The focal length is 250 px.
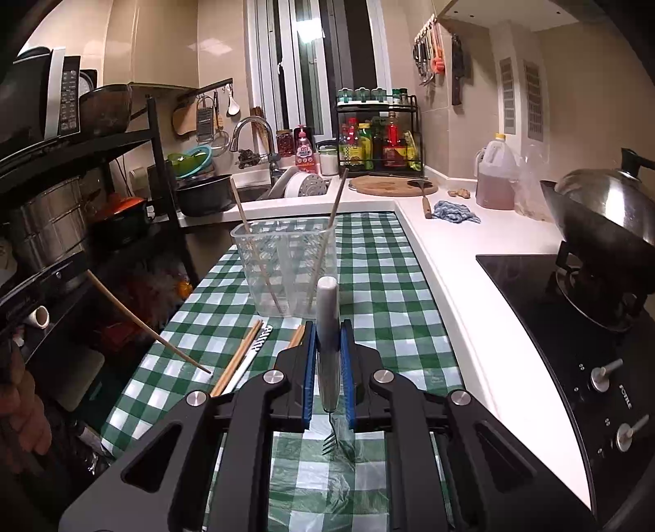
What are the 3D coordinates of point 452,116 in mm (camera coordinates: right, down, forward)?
(437, -528, 681)

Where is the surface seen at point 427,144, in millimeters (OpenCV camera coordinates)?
(451, -554, 971)

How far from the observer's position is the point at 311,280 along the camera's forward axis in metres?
0.370

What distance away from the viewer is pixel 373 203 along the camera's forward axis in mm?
779

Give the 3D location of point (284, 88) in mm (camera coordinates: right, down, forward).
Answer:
(-242, -1023, 1153)

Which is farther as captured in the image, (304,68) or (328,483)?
(304,68)

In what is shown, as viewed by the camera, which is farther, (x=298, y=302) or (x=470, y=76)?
(x=470, y=76)

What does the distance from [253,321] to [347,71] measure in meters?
1.359

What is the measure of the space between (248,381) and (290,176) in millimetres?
1038

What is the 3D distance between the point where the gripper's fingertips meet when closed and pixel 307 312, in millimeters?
276

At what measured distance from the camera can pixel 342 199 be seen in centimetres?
81.0

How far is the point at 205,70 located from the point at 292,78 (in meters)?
0.527

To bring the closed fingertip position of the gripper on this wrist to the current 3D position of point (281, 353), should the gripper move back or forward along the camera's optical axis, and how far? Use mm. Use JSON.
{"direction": "back", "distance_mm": 33}

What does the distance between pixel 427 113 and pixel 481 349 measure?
1.050m

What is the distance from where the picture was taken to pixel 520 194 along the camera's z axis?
23.58 inches

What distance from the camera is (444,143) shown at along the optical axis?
780mm

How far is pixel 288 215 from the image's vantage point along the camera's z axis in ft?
2.705

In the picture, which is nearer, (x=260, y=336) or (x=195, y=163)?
(x=260, y=336)

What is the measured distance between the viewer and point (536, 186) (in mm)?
531

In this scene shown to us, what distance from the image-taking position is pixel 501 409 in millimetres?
170

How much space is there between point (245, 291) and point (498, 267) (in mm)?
482

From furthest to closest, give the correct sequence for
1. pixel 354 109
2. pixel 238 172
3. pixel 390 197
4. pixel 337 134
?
pixel 238 172 > pixel 337 134 > pixel 354 109 > pixel 390 197

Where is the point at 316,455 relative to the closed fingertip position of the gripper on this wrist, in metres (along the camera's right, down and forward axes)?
(-0.012, 0.160, 0.080)

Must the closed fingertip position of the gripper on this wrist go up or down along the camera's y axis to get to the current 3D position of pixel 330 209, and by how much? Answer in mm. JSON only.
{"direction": "up", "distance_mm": 225}

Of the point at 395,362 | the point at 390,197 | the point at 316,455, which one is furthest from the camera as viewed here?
the point at 390,197

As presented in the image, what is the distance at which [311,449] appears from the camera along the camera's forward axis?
216 millimetres

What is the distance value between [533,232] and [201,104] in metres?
1.659
